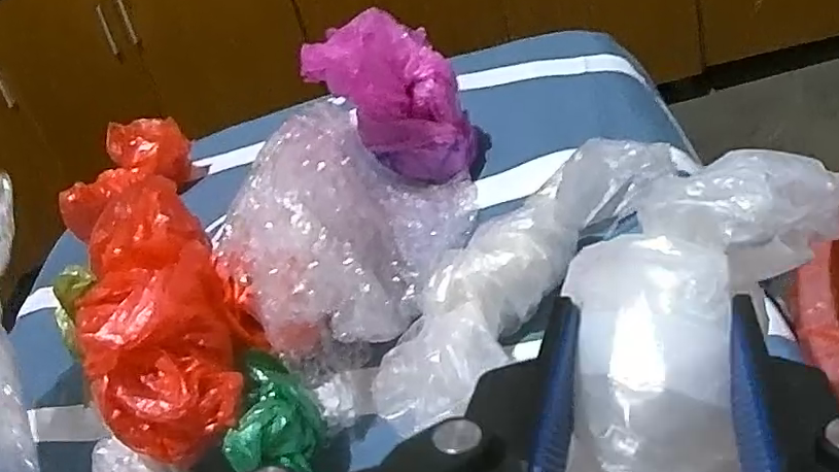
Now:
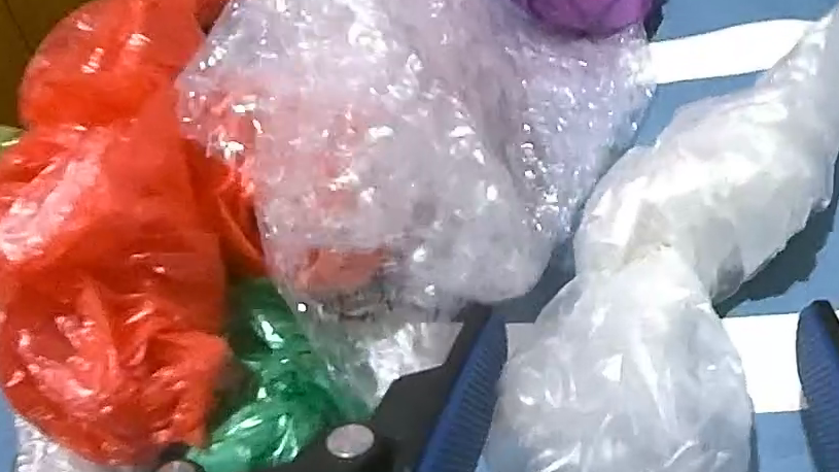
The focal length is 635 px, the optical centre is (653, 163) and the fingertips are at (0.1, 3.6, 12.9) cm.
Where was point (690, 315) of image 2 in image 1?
[476, 333]
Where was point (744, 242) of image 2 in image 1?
[511, 297]
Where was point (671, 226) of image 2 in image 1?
[469, 289]
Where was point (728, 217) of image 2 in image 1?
[498, 283]
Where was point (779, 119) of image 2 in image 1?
[528, 226]
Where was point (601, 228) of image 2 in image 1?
[432, 293]
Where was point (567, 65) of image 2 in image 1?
[419, 205]
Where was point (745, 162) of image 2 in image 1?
[507, 252]
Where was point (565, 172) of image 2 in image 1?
[420, 275]
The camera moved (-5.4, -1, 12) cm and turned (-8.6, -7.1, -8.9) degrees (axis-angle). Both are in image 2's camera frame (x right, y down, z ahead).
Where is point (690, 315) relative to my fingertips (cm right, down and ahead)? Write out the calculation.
Same point in image 1: (476, 333)
Lens distortion: too large to triangulate
Depth ≈ 12.2 cm
Right of the camera = (x - centre x) * depth / focal length = (690 - 653) * 12.2 / 635 = 0.7 cm
Down from the camera = (y - centre y) * depth / focal length = (315 - 163) * 12.2 / 635 = 2.9 cm
Offset = (right, down, depth) - fingertips = (0.7, 2.9, 12.2) - (0.1, 3.6, 12.9) = (0.6, -0.7, -0.7) cm
Between the fingers? yes
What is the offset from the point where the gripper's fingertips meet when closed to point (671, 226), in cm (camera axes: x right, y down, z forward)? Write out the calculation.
Same point in image 1: (469, 289)
Lens distortion: too large to triangulate
Depth ≈ 14.1 cm
Right of the camera = (x - centre x) * depth / focal length = (671 - 653) * 14.1 / 635 = 0.4 cm
Down from the camera = (y - centre y) * depth / focal length = (226 - 163) * 14.1 / 635 = 1.4 cm
Offset = (right, down, depth) - fingertips = (0.4, 1.4, 14.1) - (0.1, 3.6, 12.9) = (0.3, -2.2, 1.2) cm
Between the fingers? no
